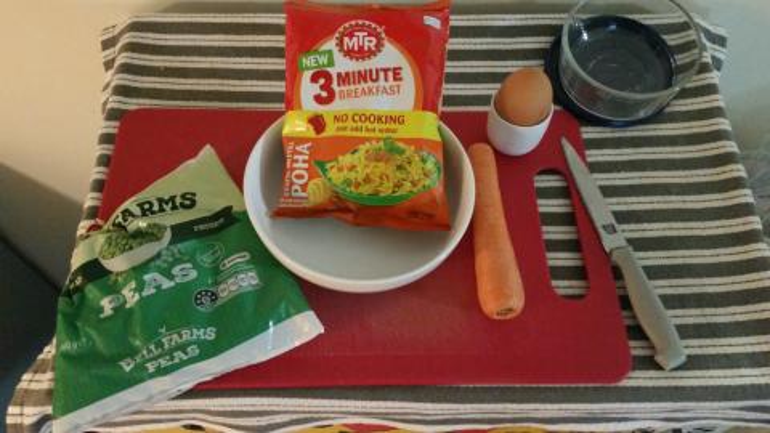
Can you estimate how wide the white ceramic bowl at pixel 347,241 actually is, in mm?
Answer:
163
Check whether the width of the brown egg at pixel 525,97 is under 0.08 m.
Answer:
yes
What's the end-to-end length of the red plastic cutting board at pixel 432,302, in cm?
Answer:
41.0
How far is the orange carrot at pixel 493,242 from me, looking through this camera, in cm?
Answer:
70.4
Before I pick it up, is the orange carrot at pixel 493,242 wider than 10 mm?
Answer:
yes
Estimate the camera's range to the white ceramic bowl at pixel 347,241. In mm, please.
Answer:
719
